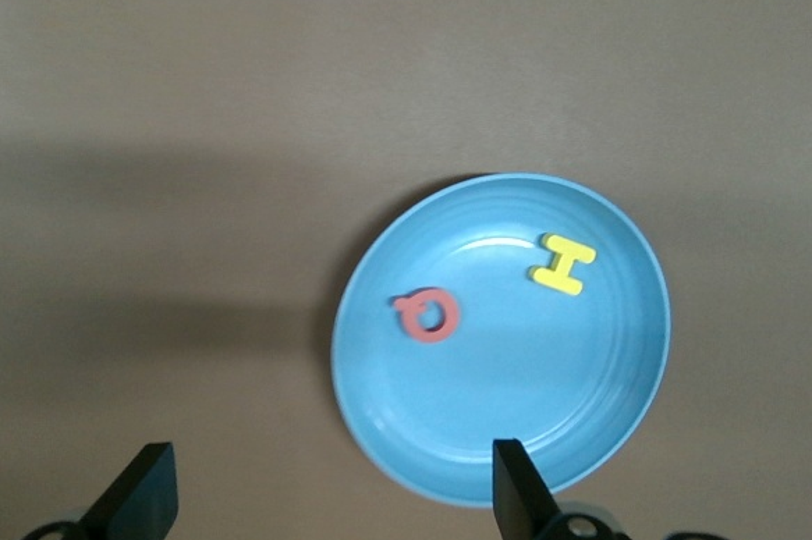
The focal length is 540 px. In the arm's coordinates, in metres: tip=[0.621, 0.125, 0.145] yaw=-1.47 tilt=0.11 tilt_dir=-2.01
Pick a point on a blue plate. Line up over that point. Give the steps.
Blue plate: pixel (468, 343)
Going straight down, the gripper lands at: (323, 310)
Error right in the picture: about 0.085 m
Error up in the picture: about -0.023 m
Picture right, in the arm's axes = (cos(yaw), sin(yaw)) = (cos(-1.47), sin(-1.47)) = (0.101, -0.995)
Picture up, in the arm's axes = (-sin(yaw), cos(yaw)) = (0.995, 0.101)
Move = error right * picture right + error up * picture up = 0.085 * (0.101, -0.995) + (-0.023) * (0.995, 0.101) = (-0.014, -0.087) m
Goal = tip + move = (0.621, 0.125) + (-0.014, -0.087) = (0.607, 0.038) m
Distance to move = sqrt((-0.014)^2 + (-0.087)^2) = 0.088 m
Lined up to begin with (within 0.02 m)? 0.088 >= 0.02, so no
